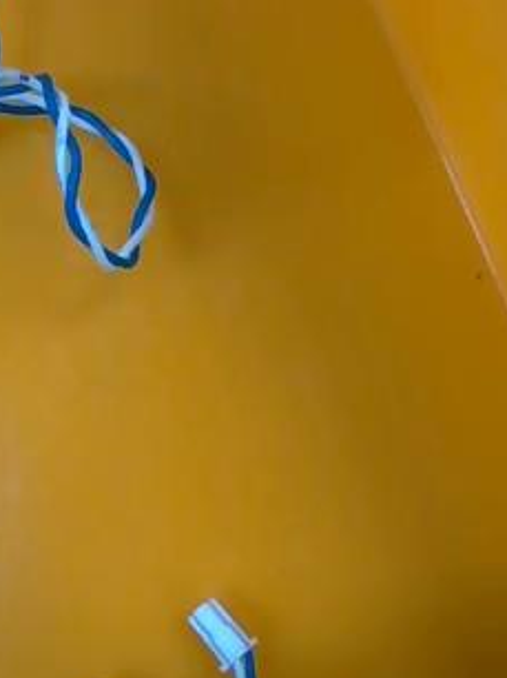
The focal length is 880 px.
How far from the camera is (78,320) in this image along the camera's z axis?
0.363 feet

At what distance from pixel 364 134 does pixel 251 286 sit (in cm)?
2.4

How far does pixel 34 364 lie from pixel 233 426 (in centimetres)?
2.6

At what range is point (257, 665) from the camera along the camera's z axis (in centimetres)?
11.0

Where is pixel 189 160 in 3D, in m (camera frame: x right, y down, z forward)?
(-0.008, -0.022, 0.112)

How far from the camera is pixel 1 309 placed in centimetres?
11.0

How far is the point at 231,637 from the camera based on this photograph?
107 mm

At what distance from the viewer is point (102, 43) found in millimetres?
112

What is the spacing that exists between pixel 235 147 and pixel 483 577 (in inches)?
2.50

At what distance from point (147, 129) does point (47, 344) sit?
0.030 m

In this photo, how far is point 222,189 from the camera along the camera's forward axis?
11.2cm

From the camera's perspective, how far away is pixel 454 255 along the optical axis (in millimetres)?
113

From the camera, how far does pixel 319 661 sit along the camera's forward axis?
0.361 feet

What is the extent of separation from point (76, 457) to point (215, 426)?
18 mm

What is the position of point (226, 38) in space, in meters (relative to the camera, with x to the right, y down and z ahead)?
(-0.003, -0.037, 0.113)

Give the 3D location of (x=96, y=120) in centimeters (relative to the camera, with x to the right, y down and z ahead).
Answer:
(-1.9, -2.7, 11.0)

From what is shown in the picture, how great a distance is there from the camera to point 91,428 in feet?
0.361

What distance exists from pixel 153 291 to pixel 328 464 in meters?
0.031
